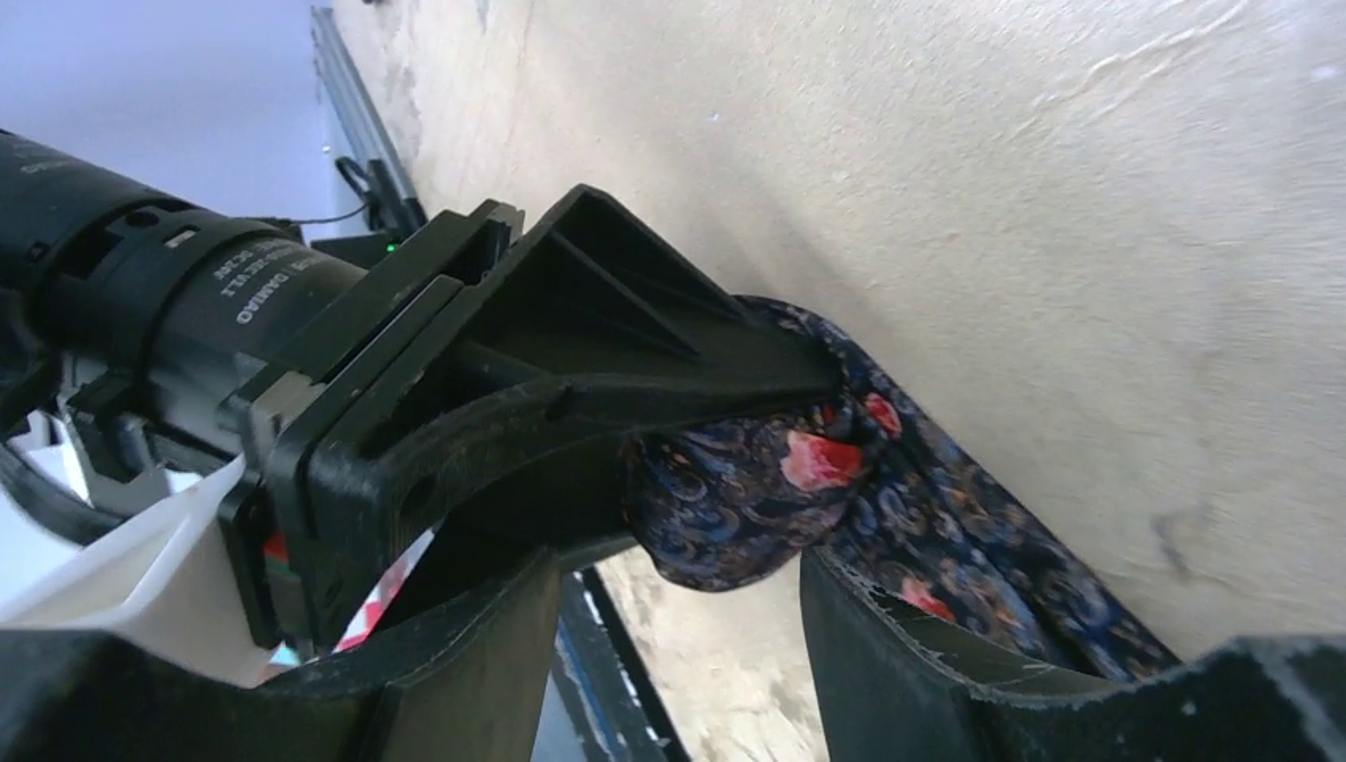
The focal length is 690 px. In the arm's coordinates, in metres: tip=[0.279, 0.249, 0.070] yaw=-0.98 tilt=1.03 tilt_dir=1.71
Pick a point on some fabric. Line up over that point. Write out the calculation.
Fabric: at (838, 477)
Where the gripper would land: (811, 505)
Offset right in the picture ≈ 0.007 m
Offset up in the picture ≈ 0.010 m
Picture right, in the arm's axes = (cos(yaw), sin(yaw)) = (cos(-0.98), sin(-0.98)) = (0.557, -0.830)
Picture up, in the arm's axes = (-sin(yaw), cos(yaw)) = (0.830, 0.557)
Move = offset right × picture right + offset up × picture up = 0.007 × (0.557, -0.830) + 0.010 × (0.830, 0.557) = (0.012, 0.000) m
New position = tip + move = (0.279, 0.249) + (0.012, 0.000) = (0.291, 0.249) m
Distance to move = √(0.012² + 0.000²) = 0.012 m
Lined up before moving (within 0.02 m)? 0.012 < 0.02, so yes
